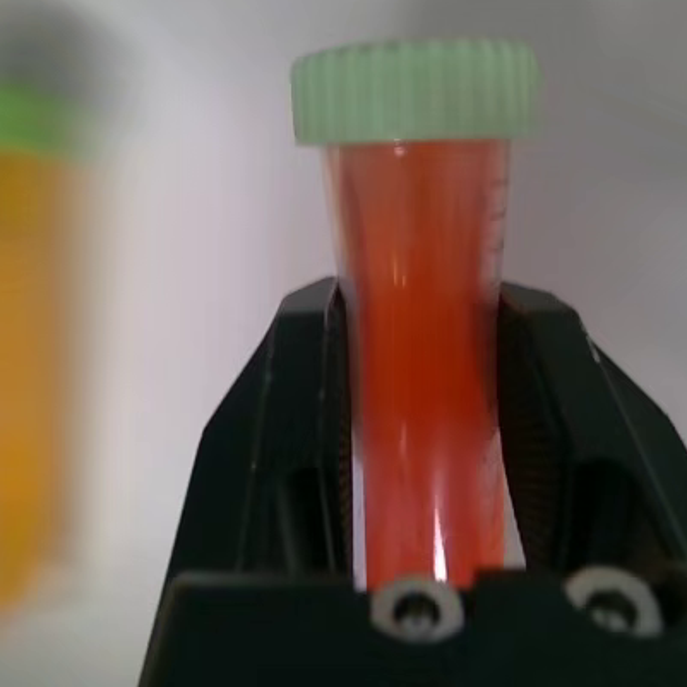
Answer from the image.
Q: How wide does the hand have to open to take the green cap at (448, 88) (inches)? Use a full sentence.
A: To grasp the green cap at (448, 88), the gripper must open about 0.4 inches.
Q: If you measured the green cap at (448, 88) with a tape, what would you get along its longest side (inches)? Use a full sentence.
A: The longest side of the green cap at (448, 88) is approximately 1.2 inches.
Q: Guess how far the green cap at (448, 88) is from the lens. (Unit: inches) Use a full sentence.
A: The depth of the green cap at (448, 88) is 3.0 inches.
